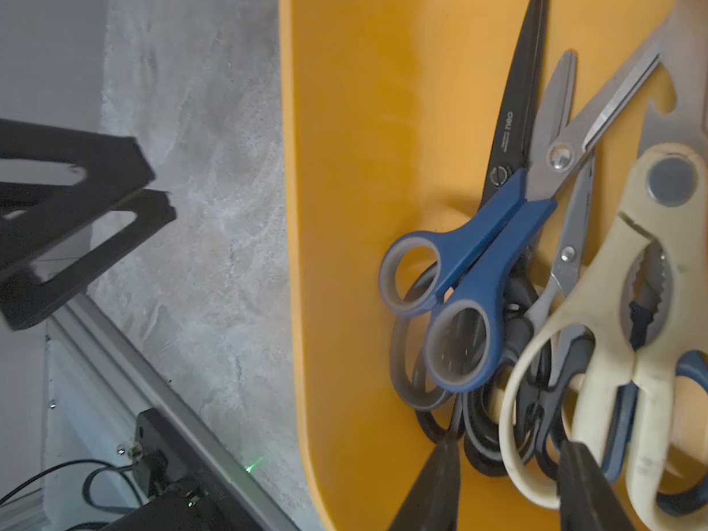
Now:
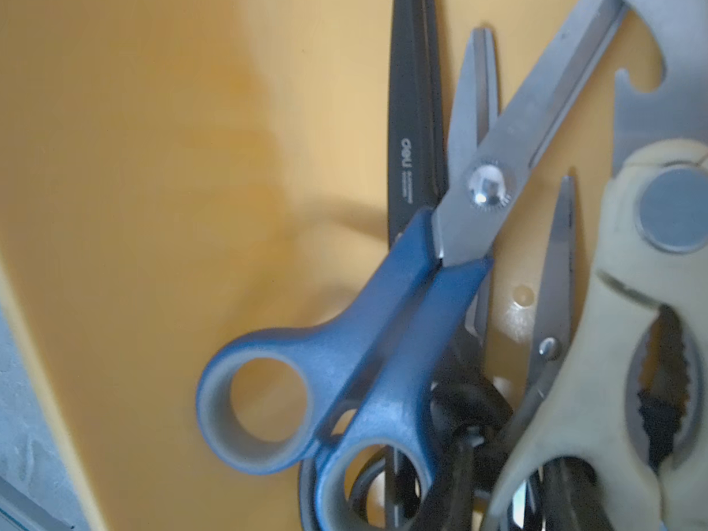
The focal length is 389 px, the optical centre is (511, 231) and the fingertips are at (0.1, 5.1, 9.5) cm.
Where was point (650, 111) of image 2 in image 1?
[663, 125]
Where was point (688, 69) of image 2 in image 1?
[689, 104]
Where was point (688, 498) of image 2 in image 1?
[650, 361]
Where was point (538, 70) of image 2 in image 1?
[600, 94]
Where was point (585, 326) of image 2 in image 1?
[606, 244]
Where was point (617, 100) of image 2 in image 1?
[646, 116]
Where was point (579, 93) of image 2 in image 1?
[622, 108]
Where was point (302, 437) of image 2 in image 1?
[429, 295]
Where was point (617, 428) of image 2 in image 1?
[614, 308]
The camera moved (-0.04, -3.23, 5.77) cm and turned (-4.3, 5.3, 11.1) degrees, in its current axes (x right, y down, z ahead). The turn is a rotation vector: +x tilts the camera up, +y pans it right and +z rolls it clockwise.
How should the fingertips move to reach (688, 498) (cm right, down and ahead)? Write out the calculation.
In image 1: (650, 361)
Lens distortion: small
Corrected for the turn = (650, 361) rotated by (4.3, -5.3, -11.1) degrees = (627, 302)
Shift in y = 302 - 498 = -196 px
Pixels from centre = 302 - 231 = 71 px
Depth = (focal length * move down - pixels from centre * move ahead) / shift = (389 * (-3.23) - 71 * 5.77) / (-196) = (-1256.47 - 409.67) / (-196) = -1666.14 / (-196) = 8.5 cm
Right of the camera: about 3.9 cm
Down from the camera: about 5.5 cm
From the fingertips = (right, down, depth) - fingertips = (3.9, 5.5, 8.5) - (0.1, 5.1, 9.5) = (3.8, 0.4, -1.0) cm
If I closed now, would that point be between the fingertips? maybe
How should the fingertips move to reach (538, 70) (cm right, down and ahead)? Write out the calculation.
In image 1: (600, 94)
Lens distortion: small, but non-square pixels can throw off triangulation
Depth by eye: about 8.7 cm
Right of the camera: about 0.6 cm
Down from the camera: about -3.3 cm
From the fingertips = (right, down, depth) - fingertips = (0.6, -3.3, 8.7) - (0.1, 5.1, 9.5) = (0.5, -8.4, -0.8) cm
If I closed now, would that point be between the fingertips? no
